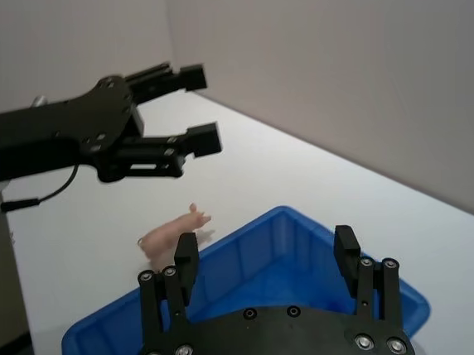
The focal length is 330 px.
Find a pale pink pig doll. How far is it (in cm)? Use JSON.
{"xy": [159, 243], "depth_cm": 37.6}
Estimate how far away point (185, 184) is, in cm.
54.9
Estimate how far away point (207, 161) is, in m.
0.604
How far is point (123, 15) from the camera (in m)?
0.832
